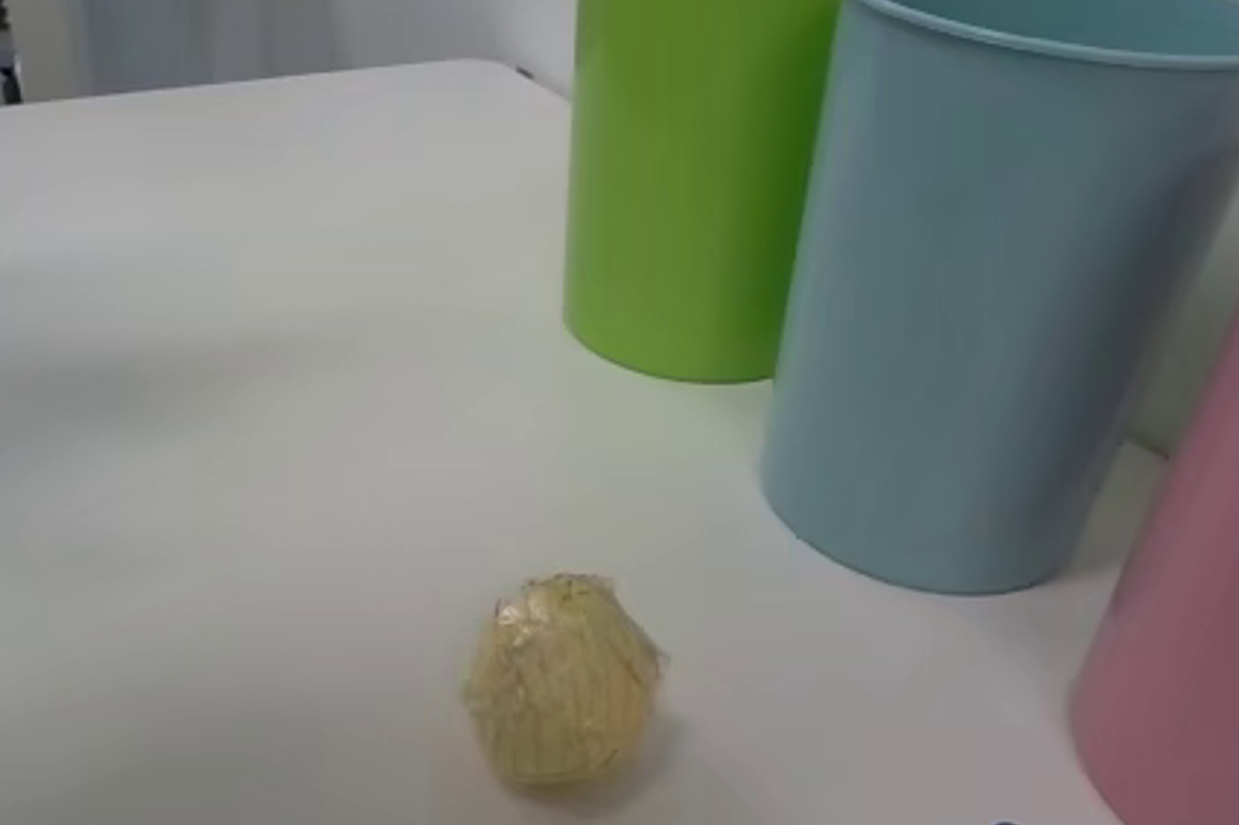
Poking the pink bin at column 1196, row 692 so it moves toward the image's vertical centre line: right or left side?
right
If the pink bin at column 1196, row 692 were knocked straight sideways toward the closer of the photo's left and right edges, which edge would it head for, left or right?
right
